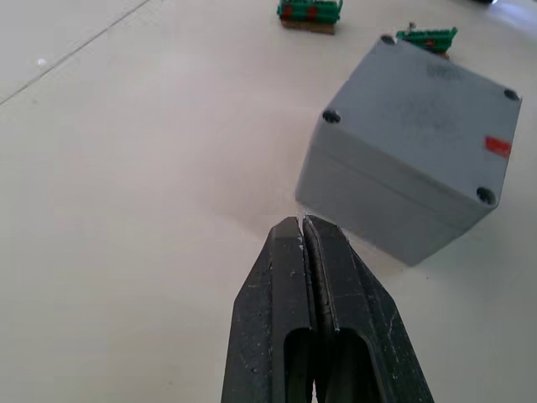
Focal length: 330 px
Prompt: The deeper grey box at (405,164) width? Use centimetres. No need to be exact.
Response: 7 centimetres.

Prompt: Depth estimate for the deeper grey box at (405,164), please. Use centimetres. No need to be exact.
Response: 12 centimetres.

